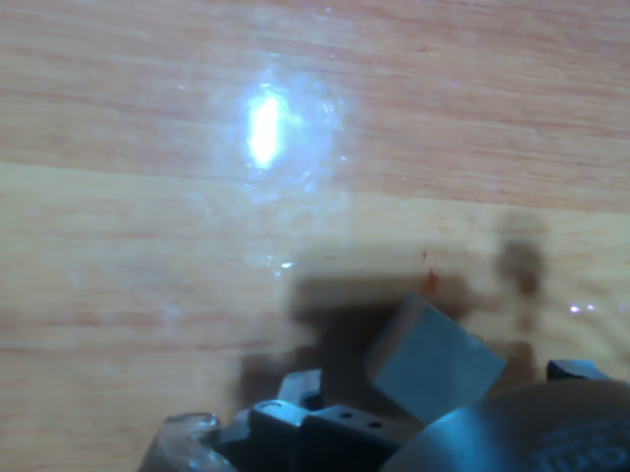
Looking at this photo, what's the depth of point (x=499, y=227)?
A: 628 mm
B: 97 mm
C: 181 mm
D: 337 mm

D: 337 mm

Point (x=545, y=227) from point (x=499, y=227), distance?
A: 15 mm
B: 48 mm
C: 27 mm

C: 27 mm

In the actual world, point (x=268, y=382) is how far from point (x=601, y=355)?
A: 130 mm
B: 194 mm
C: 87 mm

B: 194 mm

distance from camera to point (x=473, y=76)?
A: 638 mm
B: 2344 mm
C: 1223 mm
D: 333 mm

D: 333 mm

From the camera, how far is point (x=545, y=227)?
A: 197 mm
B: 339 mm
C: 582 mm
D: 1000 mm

B: 339 mm

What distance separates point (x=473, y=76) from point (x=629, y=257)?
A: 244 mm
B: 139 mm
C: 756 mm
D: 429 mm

B: 139 mm

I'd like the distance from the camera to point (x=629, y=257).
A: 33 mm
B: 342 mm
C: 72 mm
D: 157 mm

B: 342 mm

